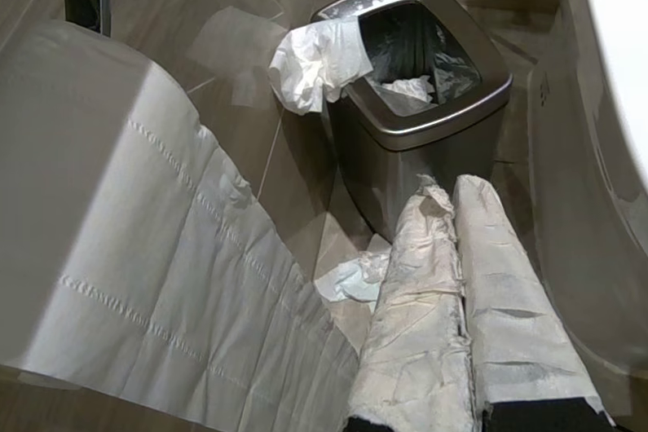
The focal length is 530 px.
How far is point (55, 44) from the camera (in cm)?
16.5
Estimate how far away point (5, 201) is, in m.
0.147
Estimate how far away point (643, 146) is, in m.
0.390
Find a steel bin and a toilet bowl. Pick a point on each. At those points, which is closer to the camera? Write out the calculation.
Steel bin: pixel (440, 118), depth ~ 55.5 cm
Toilet bowl: pixel (635, 196), depth ~ 38.7 cm
Depths: 38.7 < 55.5
Closer to the camera: toilet bowl
